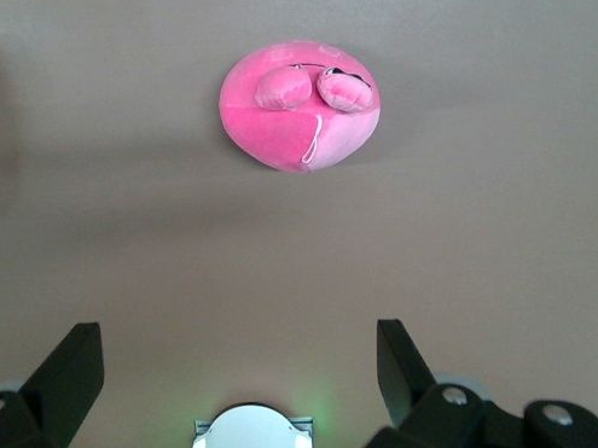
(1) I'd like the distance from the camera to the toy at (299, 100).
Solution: 0.442 m
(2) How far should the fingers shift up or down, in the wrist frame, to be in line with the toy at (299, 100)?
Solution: up by 0.083 m
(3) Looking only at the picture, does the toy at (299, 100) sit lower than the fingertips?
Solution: no
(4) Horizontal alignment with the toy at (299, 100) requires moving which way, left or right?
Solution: right
